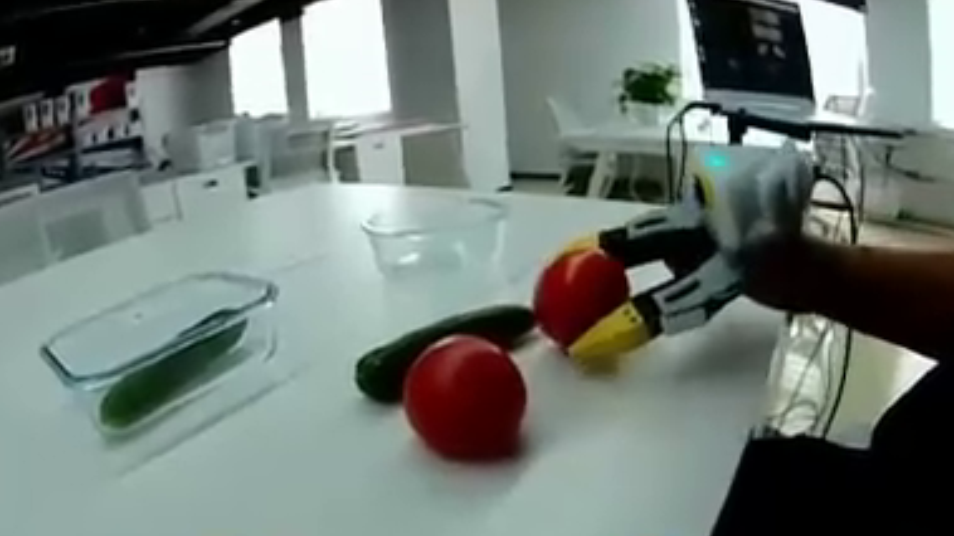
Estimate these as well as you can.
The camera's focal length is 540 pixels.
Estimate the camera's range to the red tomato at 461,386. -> ~284 millimeters
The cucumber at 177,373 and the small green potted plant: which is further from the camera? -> the small green potted plant
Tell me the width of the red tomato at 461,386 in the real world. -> ~68 millimeters
